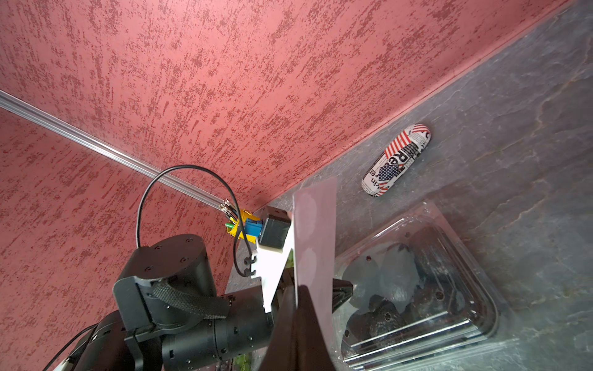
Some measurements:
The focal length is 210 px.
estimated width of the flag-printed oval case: 58 mm
